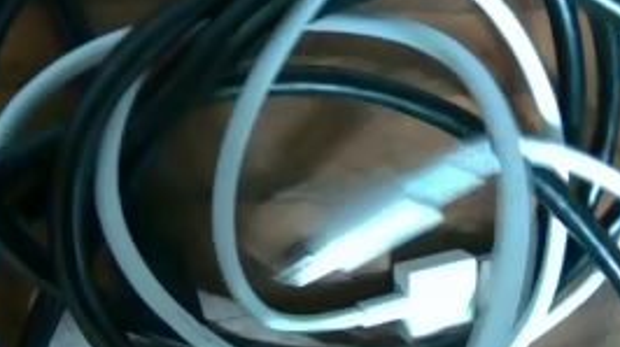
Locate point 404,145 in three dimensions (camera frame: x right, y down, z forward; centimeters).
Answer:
(1.6, -0.5, 12.8)

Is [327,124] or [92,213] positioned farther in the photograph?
[327,124]

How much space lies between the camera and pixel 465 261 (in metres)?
0.127

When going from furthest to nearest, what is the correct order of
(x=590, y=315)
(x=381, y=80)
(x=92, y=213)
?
(x=590, y=315)
(x=381, y=80)
(x=92, y=213)

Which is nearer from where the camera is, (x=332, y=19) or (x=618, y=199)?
(x=332, y=19)

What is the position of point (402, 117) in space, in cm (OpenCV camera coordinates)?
(1.5, -0.9, 12.7)

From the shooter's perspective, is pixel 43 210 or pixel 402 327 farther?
pixel 402 327

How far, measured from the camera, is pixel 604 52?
12.7cm

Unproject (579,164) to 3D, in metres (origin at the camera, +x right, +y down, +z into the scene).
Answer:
(0.042, -0.001, 0.117)

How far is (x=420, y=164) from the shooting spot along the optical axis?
0.129 metres

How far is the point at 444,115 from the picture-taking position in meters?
0.118

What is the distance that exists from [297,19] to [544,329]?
0.254 feet

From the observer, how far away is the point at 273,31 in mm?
96

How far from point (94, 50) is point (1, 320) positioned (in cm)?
4.1

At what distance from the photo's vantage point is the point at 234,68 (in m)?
0.097

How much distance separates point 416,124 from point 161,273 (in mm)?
49

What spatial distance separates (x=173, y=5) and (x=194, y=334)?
44 mm

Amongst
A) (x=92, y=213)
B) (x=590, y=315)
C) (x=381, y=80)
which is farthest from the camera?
(x=590, y=315)

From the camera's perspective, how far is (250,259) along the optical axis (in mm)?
121

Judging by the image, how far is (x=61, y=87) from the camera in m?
0.102

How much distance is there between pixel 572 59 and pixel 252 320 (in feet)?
0.222

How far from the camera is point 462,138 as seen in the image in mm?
121

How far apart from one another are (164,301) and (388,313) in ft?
0.135
